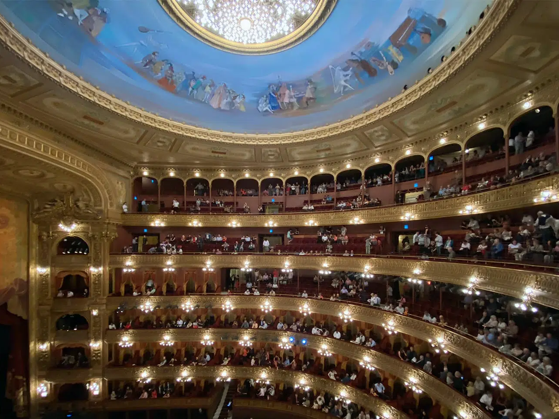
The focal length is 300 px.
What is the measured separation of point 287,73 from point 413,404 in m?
18.1

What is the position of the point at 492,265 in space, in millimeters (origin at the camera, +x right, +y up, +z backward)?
(7705, -2022, -11076)

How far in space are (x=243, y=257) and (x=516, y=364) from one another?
15030 mm

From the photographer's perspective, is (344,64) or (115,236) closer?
(344,64)

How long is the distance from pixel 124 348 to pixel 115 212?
31.4 ft

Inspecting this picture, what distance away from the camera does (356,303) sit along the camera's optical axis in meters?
17.4

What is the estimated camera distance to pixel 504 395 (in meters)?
12.6

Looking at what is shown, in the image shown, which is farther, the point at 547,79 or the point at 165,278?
the point at 165,278

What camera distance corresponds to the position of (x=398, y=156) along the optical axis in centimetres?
1788

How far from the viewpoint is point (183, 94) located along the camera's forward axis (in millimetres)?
15790

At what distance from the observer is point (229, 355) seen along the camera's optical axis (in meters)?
21.6

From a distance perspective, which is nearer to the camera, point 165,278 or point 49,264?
point 49,264

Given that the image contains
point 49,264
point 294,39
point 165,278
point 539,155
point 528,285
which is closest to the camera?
point 528,285

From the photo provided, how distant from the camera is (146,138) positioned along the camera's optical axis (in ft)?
55.0

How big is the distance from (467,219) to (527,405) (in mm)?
7955

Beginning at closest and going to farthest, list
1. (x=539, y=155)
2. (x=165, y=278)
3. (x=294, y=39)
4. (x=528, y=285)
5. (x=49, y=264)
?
(x=528, y=285) < (x=539, y=155) < (x=294, y=39) < (x=49, y=264) < (x=165, y=278)

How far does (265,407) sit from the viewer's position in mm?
18253

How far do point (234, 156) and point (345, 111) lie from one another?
316 inches

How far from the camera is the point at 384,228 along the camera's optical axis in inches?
757

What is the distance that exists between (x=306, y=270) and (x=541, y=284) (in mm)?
15700

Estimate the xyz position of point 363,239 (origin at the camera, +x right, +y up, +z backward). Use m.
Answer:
(5.50, -2.00, -20.03)

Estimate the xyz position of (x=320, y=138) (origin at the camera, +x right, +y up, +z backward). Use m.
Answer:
(2.29, 3.98, -16.95)

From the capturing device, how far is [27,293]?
60.2 ft
